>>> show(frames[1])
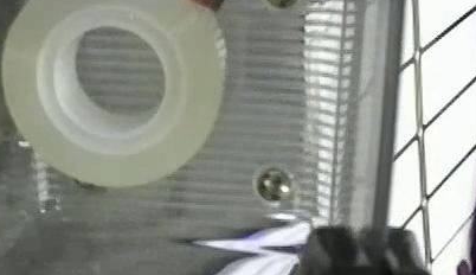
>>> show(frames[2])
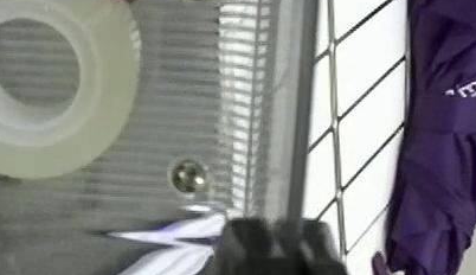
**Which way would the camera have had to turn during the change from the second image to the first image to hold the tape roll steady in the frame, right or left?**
right

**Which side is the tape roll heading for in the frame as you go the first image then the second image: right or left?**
left

